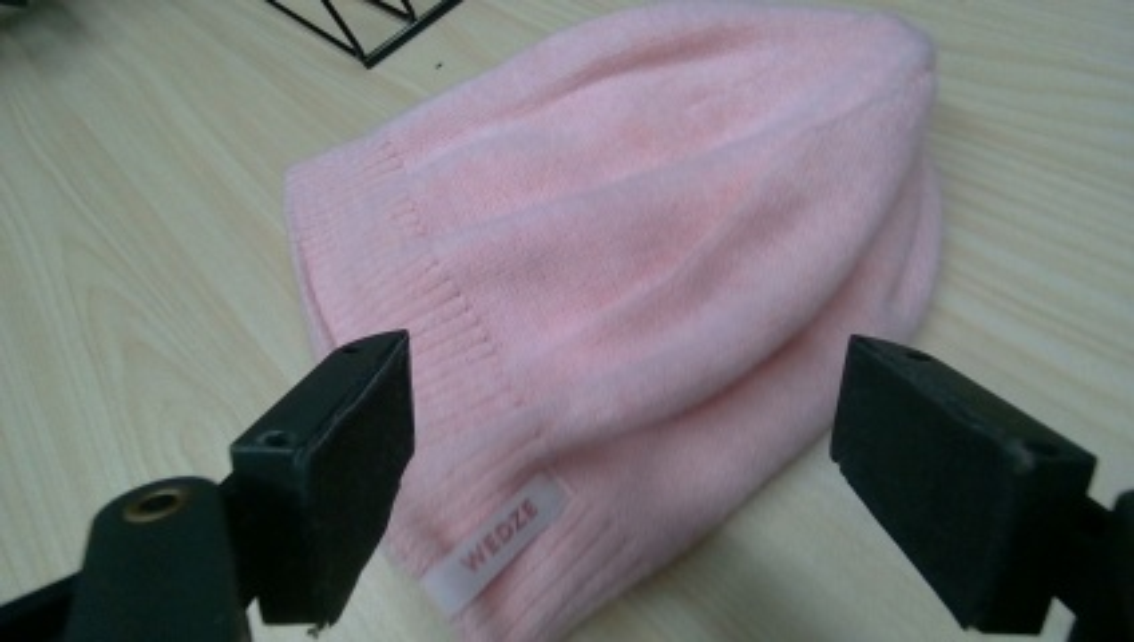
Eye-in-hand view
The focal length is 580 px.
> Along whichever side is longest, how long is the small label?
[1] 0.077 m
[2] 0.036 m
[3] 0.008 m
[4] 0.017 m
[2] 0.036 m
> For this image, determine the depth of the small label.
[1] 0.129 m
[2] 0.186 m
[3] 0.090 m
[1] 0.129 m
